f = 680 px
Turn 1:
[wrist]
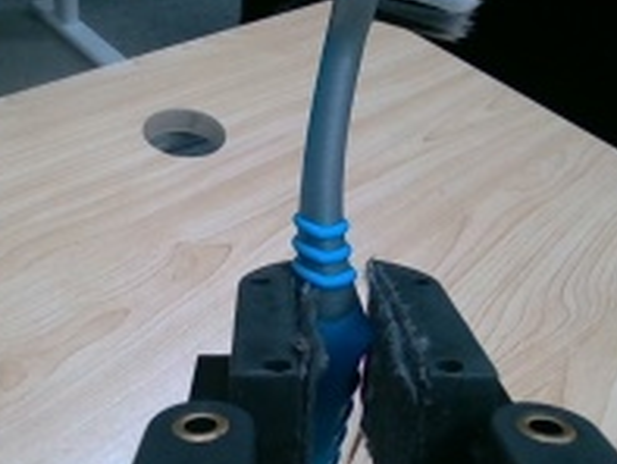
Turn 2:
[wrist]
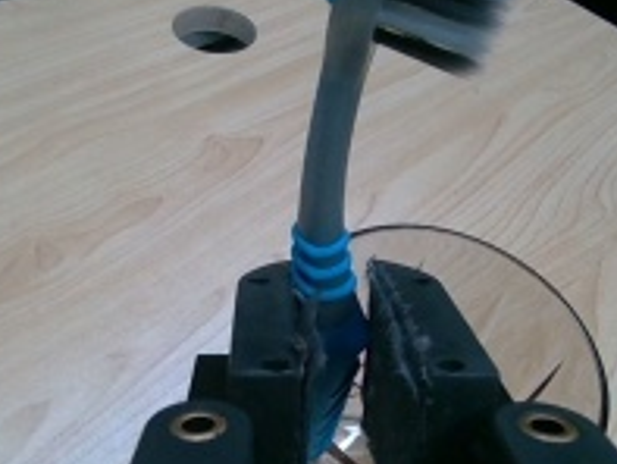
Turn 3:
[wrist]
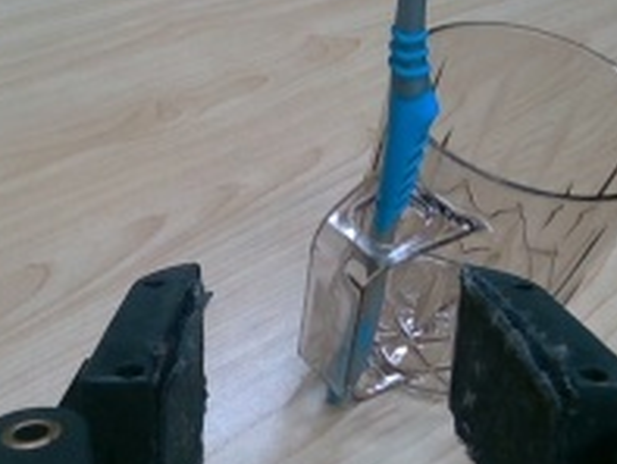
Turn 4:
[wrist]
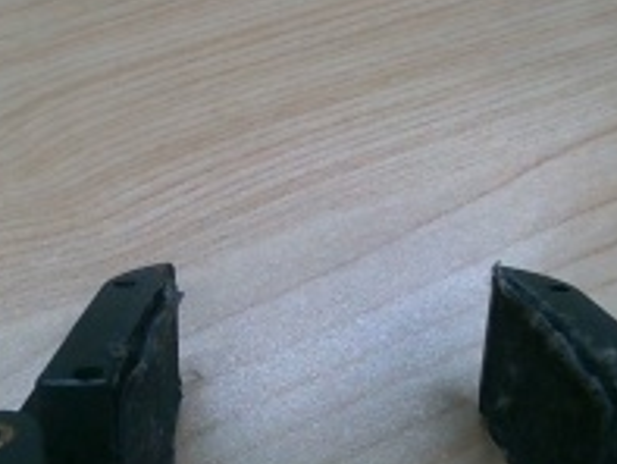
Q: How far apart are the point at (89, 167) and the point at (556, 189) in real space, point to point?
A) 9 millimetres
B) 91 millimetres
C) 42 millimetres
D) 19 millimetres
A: B
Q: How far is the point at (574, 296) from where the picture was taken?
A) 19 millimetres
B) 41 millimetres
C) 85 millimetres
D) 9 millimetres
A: C
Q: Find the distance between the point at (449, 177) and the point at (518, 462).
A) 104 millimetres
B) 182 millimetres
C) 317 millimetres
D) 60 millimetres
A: D
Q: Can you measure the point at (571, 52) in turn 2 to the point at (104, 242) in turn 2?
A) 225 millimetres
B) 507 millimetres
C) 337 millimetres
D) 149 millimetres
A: C
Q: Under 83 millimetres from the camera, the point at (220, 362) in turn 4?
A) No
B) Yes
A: A
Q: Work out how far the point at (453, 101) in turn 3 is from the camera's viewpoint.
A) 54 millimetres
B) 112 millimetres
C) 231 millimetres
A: C
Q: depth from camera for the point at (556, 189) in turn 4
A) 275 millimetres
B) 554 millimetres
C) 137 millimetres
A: C
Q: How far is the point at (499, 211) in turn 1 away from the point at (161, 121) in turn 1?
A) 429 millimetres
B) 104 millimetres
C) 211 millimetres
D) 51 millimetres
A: C
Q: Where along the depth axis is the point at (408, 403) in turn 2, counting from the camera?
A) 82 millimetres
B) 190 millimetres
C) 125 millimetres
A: A
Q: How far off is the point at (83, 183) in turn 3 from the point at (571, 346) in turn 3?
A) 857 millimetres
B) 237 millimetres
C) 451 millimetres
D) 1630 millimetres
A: B
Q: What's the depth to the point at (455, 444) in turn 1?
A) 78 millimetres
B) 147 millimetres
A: A
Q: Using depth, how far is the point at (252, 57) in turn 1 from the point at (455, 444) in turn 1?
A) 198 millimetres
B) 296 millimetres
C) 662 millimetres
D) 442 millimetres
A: D
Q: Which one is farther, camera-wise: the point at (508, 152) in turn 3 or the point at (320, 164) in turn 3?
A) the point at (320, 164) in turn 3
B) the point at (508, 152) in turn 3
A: A
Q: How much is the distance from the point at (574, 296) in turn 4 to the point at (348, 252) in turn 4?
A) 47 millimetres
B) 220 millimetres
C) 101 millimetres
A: A
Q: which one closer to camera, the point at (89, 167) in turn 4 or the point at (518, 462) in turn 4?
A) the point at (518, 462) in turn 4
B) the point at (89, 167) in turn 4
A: A
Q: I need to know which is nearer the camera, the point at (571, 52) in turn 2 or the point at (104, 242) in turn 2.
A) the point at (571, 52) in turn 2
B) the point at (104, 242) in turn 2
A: B
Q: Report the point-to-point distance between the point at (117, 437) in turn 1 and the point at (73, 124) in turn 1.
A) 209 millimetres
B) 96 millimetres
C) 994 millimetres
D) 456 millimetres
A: A
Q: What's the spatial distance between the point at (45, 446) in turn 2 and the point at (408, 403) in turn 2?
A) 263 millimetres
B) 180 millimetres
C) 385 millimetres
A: B
